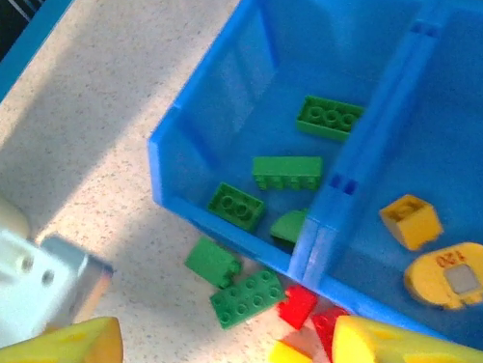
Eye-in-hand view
Q: Seen from the camera, in which direction would pushing the small green lego seen at (328, 119) sideways never bring it nearer to the yellow brick seen at (409, 218): right or left?
A: Left.
Q: Hauling the small green lego seen at (328, 119) over to the yellow brick seen at (409, 218), which side of the small green lego seen at (328, 119) is the leading side, left or right?
A: Right.
Q: After rotating the image 180 degrees, would the yellow brick seen at (409, 218) be shown higher than the small green lego seen at (328, 119)?
A: Yes.
